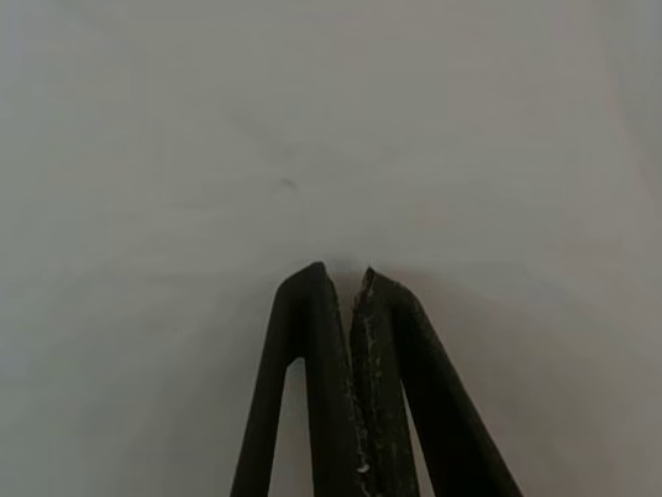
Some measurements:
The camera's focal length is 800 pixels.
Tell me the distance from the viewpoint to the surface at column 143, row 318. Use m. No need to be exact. 0.15
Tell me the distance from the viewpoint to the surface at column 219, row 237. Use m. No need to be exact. 0.15
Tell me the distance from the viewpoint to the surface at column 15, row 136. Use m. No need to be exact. 0.16
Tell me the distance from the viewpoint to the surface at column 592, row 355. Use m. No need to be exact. 0.15
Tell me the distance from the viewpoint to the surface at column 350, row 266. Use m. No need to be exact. 0.16
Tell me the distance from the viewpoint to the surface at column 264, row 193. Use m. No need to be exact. 0.15
